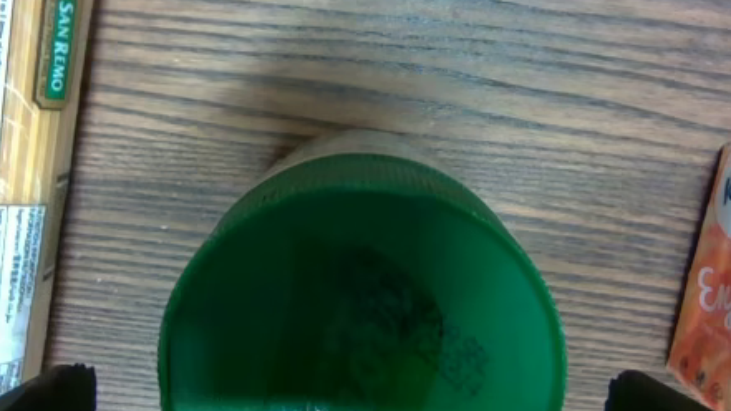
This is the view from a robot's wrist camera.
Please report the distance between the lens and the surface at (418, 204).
Close to 0.078 m.
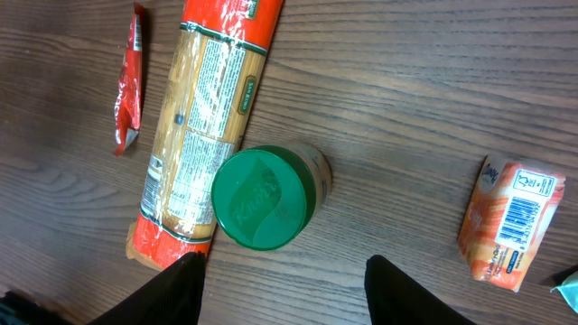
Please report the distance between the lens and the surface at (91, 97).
Close to 0.330 m.
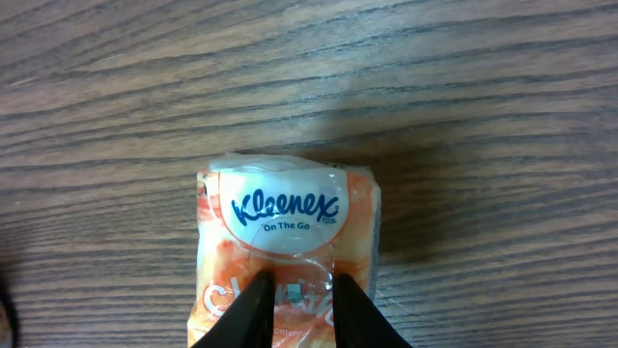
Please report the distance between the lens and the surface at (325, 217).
Close to 0.088 m.
